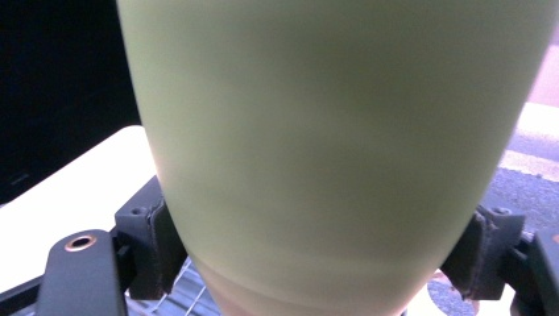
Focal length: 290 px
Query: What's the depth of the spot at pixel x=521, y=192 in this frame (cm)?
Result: 134.6
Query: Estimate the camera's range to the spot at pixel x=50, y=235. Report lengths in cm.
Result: 35.5
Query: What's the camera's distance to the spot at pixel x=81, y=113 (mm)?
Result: 1022
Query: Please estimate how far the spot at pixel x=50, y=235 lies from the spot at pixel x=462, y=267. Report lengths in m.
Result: 0.441
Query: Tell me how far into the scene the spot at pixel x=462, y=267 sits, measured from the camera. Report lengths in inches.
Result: 2.9
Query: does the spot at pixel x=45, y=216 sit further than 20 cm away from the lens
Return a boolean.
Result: True
